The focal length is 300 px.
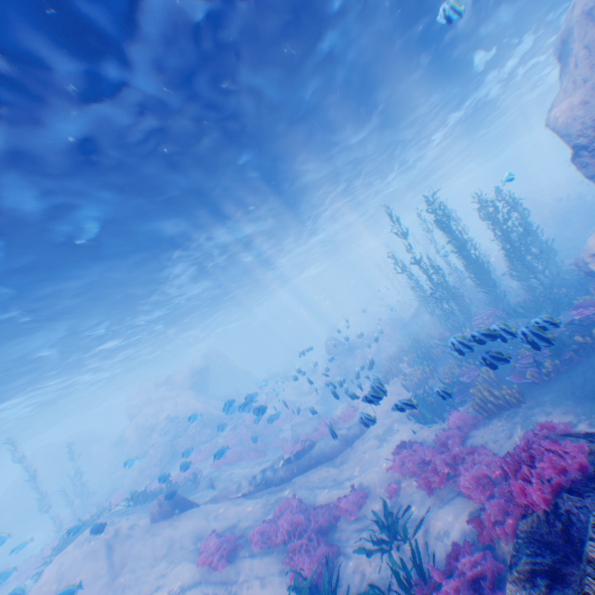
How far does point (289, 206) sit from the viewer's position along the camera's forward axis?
1948 centimetres

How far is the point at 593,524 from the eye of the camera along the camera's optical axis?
7.20 ft

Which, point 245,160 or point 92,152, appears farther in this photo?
point 245,160

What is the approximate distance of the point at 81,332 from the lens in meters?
18.7

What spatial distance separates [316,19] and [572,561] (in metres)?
12.3

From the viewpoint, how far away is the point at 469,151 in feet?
117

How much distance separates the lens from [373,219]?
132 ft

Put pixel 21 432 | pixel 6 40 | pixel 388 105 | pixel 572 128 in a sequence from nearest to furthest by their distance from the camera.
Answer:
pixel 6 40 → pixel 572 128 → pixel 388 105 → pixel 21 432

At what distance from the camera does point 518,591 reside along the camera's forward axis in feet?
12.0

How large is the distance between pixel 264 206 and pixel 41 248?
10518mm

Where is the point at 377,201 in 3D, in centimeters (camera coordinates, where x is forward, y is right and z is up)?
(3212, 868, 1039)

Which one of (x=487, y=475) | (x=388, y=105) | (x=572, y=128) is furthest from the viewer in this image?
(x=388, y=105)

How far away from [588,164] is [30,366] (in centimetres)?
2948

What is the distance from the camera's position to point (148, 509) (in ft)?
43.7

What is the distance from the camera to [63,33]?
5586 millimetres

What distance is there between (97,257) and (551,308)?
1863 cm

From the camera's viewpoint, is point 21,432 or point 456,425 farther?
point 21,432

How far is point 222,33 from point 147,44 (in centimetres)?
184

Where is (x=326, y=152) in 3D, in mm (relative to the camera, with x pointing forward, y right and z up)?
(15609, 1537, 7634)

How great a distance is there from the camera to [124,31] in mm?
6082

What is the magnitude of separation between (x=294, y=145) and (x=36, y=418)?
41.1m

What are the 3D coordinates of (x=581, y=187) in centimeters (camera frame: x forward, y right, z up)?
(3062, 2924, 1134)
